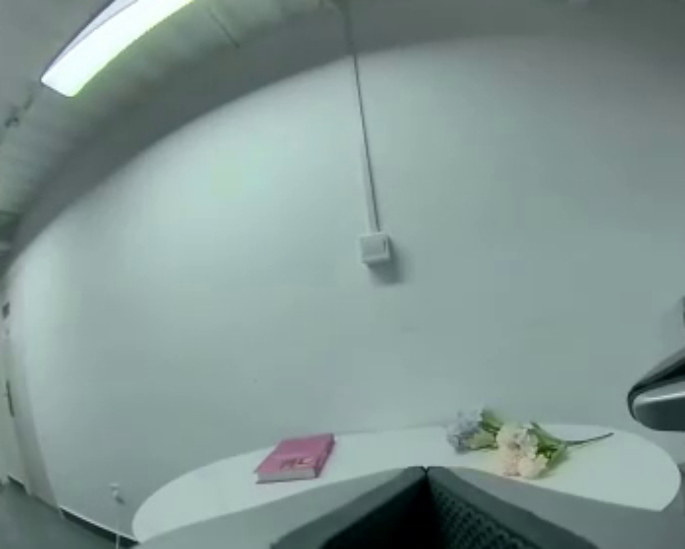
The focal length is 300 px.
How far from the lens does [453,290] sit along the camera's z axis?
0.79 meters

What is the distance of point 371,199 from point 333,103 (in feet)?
1.40

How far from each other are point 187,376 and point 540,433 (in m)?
1.20

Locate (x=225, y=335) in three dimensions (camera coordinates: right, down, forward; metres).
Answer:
(-0.422, 0.206, 1.069)

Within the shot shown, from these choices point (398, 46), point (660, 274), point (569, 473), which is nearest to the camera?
point (569, 473)

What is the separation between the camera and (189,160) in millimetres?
1291

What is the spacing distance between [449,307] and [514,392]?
308 millimetres

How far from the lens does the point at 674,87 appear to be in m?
0.59

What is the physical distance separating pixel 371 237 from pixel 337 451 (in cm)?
60.3

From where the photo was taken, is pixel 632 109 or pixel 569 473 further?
pixel 632 109

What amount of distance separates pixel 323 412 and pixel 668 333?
1099 millimetres

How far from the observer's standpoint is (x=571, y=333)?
2.107 feet

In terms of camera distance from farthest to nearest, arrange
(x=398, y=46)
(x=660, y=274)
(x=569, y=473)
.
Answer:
(x=398, y=46) → (x=660, y=274) → (x=569, y=473)

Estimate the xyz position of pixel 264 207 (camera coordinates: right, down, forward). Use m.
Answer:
(-0.274, -0.233, 1.081)

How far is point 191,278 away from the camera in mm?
1172

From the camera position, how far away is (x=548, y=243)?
2.324 ft

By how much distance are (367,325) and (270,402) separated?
0.43 m

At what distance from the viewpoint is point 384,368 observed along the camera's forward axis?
832 mm

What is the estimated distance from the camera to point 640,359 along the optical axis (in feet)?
1.78

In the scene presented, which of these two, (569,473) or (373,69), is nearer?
(569,473)

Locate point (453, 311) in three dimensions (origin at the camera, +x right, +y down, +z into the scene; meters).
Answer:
(0.306, 0.101, 0.782)

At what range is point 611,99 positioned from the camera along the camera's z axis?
2.243 feet
